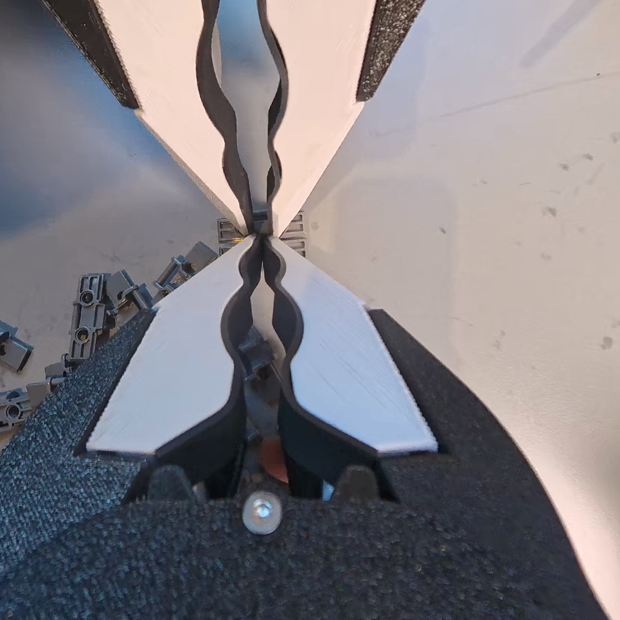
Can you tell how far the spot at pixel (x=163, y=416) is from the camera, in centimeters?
The depth is 6.8 centimeters.

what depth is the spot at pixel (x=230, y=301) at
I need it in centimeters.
Looks like 9.6 centimeters.

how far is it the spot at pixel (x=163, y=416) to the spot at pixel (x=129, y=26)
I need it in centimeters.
Around 8.6 centimeters, point to point.

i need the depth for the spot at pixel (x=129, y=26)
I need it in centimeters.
The depth is 7.4 centimeters.

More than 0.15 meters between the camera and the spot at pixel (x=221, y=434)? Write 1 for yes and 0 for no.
0

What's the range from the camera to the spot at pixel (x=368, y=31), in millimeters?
Depth: 80 millimeters.

